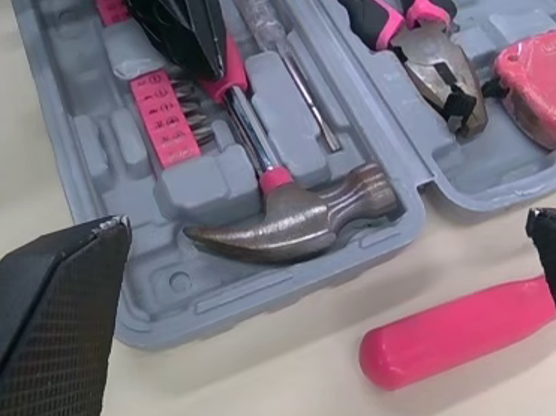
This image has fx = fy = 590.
Query: What depth does the camera see pixel <273, 323> at? Reply in plain English.
Result: Maybe 8.5 inches.
Query: How far away does pixel <77, 51> sit from the point where this was shot? Reply in plain English.
Result: Roughly 10.1 inches.
Query: Tell me which of pixel <294, 190> and pixel <543, 29> sits nearer to the lens. Reply in plain English.
Result: Pixel <294, 190>.
Query: what is distance of pixel <427, 48> to the camera
Reply in plain English.
Result: The depth is 9.9 inches.
